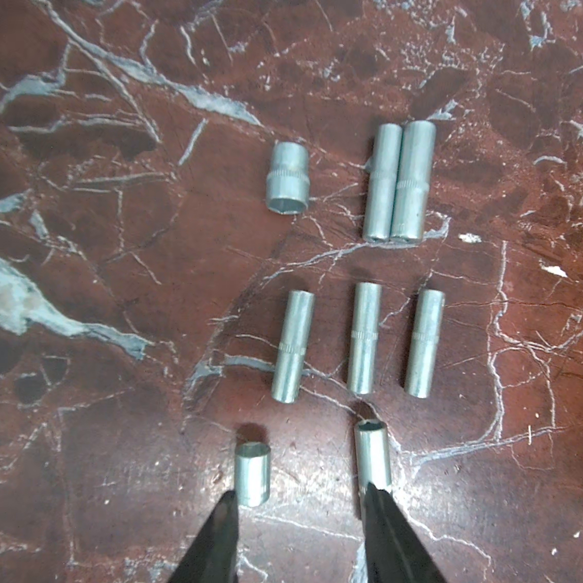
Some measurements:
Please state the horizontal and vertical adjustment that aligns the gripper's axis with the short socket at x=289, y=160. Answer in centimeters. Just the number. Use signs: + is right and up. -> (-0.6, 7.5)
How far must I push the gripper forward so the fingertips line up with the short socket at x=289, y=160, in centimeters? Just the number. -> 8.7
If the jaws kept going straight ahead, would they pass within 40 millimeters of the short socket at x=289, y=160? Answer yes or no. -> No
